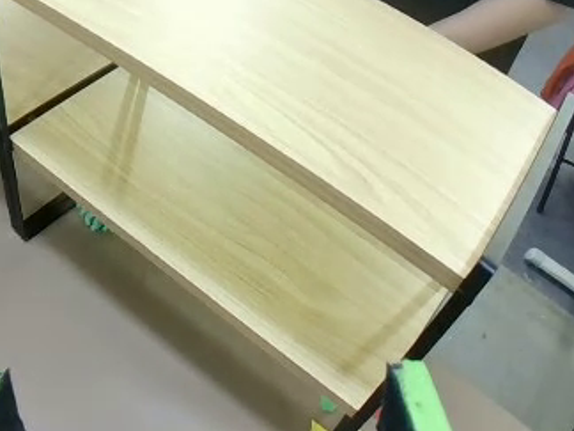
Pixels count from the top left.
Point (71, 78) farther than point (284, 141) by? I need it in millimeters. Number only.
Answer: 219
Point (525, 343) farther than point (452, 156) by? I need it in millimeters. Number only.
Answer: 1135
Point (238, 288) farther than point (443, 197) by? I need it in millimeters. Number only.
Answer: 150
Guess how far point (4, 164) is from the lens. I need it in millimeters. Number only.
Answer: 534
